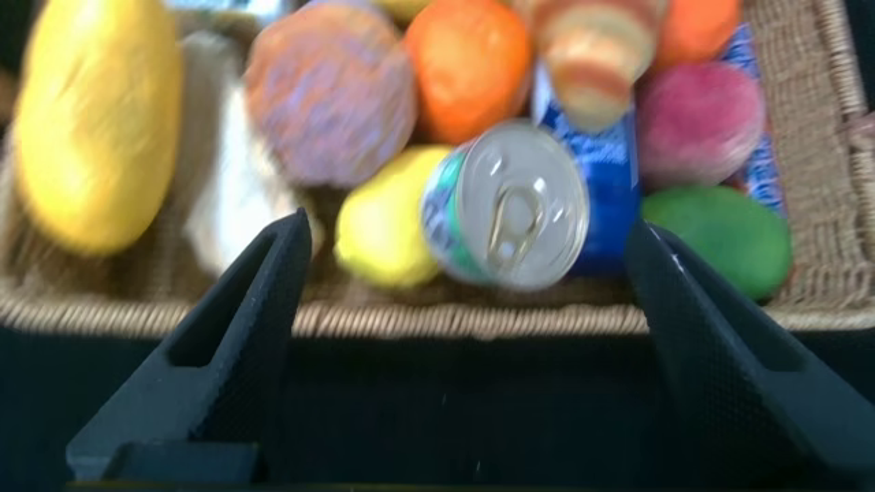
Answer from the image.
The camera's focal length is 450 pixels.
i wonder if the metal can at (506,200) is wider than 3.3 centimetres
Yes or no?
Answer: yes
Camera distance of the metal can at (506,200)?
Answer: ~16.3 centimetres
